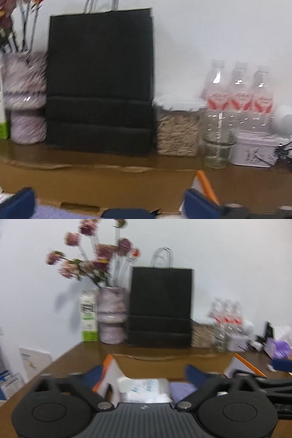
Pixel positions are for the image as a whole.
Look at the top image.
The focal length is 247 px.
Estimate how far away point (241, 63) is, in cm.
53.4
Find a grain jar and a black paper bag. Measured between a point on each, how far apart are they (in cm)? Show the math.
Grain jar: at (177, 128), depth ~ 52.5 cm
Black paper bag: at (100, 82), depth ~ 53.7 cm
Offset across the image ~ 19.8 cm
Depth offset = 53.7 - 52.5 = 1.2 cm
Straight-line distance = sqrt(offset across the image**2 + depth offset**2) = sqrt(19.8**2 + 1.2**2) = 19.8 cm
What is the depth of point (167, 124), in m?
0.527
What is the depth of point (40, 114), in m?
0.617
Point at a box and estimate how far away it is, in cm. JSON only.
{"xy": [93, 181], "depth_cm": 32.7}
